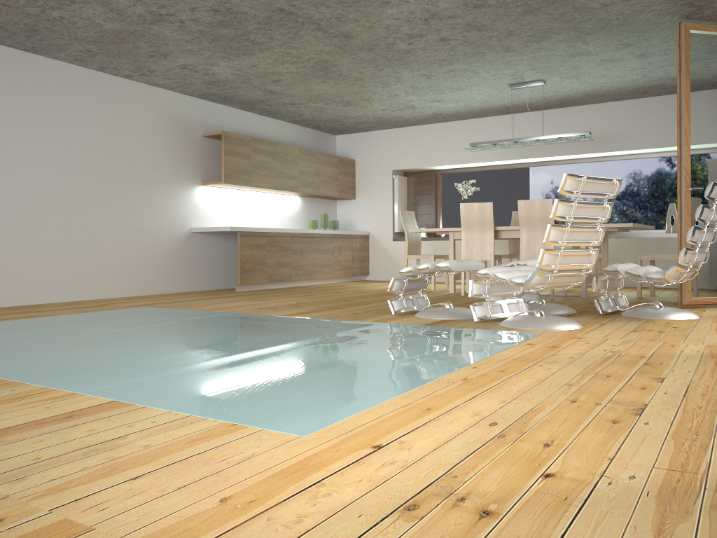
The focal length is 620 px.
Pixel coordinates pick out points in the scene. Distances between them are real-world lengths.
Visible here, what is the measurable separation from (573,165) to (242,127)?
4.72 meters

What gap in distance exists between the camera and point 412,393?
225 cm

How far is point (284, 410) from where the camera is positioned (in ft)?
6.66

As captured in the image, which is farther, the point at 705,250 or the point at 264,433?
the point at 705,250

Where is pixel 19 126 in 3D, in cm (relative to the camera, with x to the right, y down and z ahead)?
(-324, -119, 594)

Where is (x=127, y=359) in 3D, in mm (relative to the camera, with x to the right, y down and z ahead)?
(-1115, 525, 3001)

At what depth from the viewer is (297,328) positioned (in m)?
4.09

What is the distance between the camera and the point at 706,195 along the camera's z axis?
14.0 feet

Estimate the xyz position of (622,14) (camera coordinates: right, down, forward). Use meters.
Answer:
(2.19, -1.95, 5.14)

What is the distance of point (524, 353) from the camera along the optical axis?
3.09 m

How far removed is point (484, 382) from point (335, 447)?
955mm

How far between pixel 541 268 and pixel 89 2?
393cm

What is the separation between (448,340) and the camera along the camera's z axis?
3.55 meters

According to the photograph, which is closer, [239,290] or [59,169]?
[59,169]

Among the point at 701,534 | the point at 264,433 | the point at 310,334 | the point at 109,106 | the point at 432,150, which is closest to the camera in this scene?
the point at 701,534

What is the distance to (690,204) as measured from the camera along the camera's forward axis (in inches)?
206

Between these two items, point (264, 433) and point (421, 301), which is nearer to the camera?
point (264, 433)

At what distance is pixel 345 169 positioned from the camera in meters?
10.1

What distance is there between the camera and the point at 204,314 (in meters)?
5.05

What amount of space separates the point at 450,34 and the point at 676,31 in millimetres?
1904

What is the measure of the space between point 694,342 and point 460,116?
621 cm

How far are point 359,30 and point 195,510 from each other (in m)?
4.90

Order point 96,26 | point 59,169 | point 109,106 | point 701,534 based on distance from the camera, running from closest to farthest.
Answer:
point 701,534 < point 96,26 < point 59,169 < point 109,106
